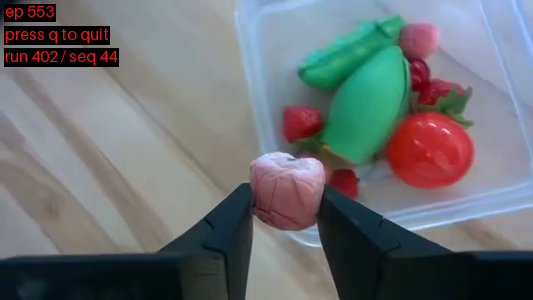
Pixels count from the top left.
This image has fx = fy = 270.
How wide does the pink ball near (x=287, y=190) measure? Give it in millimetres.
25 mm

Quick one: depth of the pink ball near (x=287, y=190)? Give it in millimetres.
94 mm

